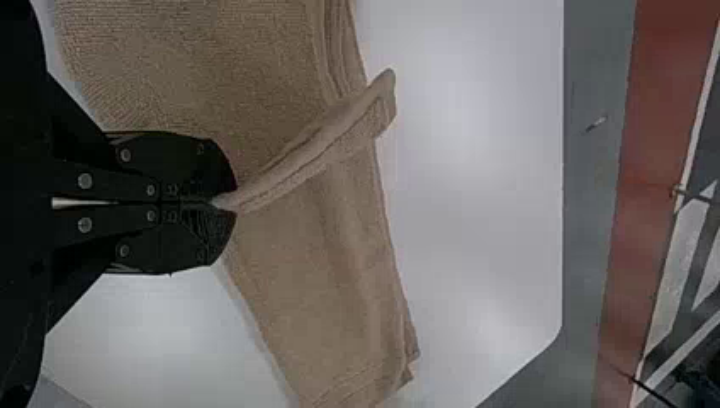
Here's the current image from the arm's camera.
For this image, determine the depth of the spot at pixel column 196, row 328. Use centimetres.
The depth is 35.0cm.
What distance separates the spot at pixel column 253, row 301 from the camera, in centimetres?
36.2cm.
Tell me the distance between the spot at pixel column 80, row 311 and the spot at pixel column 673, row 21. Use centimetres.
roughly 278.3cm
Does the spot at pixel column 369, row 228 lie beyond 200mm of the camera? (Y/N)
Y
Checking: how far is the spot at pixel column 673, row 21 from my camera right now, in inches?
About 78.2in.
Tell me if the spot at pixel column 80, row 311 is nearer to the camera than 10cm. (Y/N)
N
